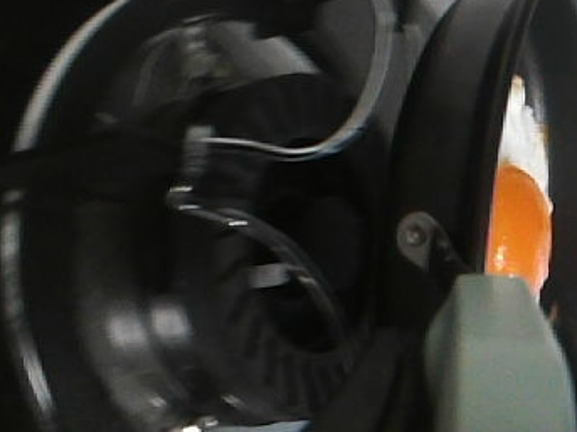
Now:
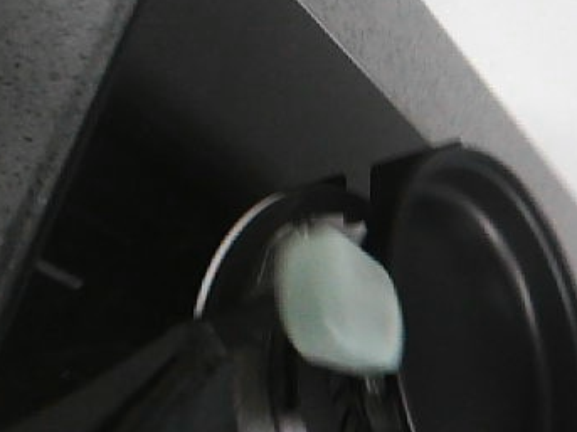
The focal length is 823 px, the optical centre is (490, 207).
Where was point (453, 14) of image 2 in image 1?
out of view
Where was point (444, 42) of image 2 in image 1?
out of view
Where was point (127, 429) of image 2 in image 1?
on the gripper
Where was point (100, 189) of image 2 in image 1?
out of view
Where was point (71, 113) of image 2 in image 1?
out of view
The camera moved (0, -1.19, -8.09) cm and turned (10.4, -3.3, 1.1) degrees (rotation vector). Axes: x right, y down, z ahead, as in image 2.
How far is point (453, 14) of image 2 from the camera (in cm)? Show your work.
Same point in image 1: out of view, so can't triangulate
Estimated depth ≈ 53.9 cm
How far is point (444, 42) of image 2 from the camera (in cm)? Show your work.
Same point in image 1: out of view, so can't triangulate
Estimated depth ≈ 54.0 cm
